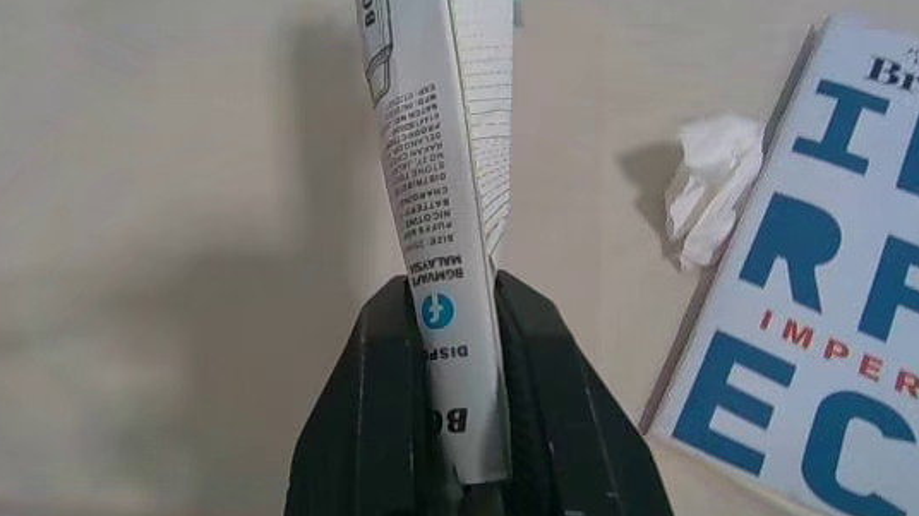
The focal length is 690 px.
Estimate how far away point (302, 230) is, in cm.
24.5
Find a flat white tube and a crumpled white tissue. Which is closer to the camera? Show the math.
Flat white tube: at (436, 62), depth ≈ 9.3 cm
Crumpled white tissue: at (714, 184), depth ≈ 23.7 cm
Comparison: 9.3 < 23.7
Answer: flat white tube
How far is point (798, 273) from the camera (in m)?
0.227
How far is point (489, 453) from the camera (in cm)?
8.0
